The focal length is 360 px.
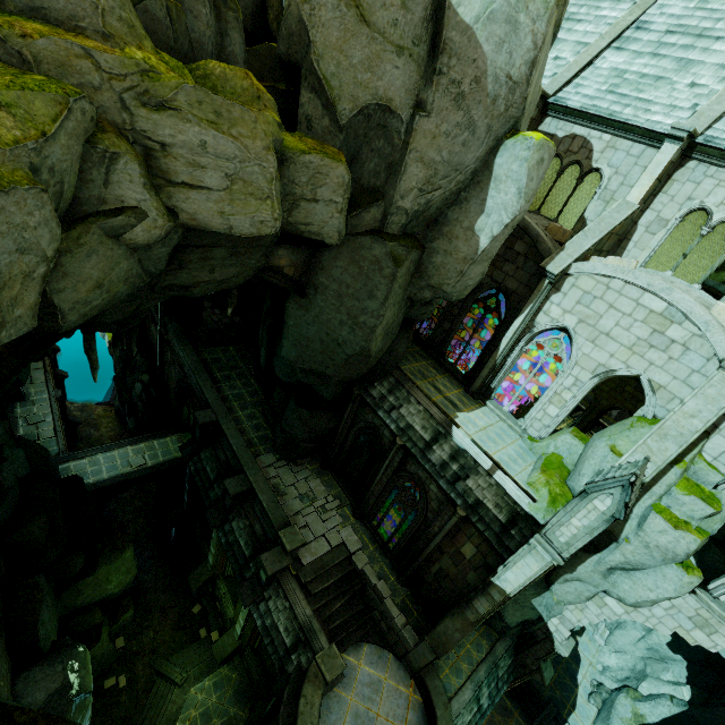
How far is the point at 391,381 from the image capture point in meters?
16.7

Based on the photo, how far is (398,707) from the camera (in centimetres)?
1421

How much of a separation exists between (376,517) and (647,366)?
43.9 ft

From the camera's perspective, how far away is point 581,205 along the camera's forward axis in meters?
23.9

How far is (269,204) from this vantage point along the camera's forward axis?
856cm

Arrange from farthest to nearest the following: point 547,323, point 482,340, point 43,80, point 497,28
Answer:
point 482,340 → point 547,323 → point 497,28 → point 43,80

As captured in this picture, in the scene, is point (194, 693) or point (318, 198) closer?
point (318, 198)

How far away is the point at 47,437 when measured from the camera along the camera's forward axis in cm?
2350

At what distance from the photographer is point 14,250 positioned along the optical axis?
4531 mm

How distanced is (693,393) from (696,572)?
5.97 meters

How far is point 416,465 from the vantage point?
1513 centimetres

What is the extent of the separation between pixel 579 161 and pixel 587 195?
9.81 meters

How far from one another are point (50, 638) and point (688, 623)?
74.7ft

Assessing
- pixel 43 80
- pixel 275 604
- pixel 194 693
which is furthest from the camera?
pixel 194 693

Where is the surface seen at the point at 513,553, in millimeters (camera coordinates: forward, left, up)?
(12430, -5186, -6545)

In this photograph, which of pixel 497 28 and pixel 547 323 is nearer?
pixel 497 28

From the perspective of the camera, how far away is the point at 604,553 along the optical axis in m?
12.5

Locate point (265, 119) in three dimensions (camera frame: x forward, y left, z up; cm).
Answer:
(840, 224, 563)

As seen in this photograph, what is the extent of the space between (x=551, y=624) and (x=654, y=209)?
57.7 ft

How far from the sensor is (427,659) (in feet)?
46.4

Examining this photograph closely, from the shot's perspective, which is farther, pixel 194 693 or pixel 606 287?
pixel 194 693

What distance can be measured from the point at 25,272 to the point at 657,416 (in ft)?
53.1

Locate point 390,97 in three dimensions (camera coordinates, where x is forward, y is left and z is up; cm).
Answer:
(974, -75, 711)
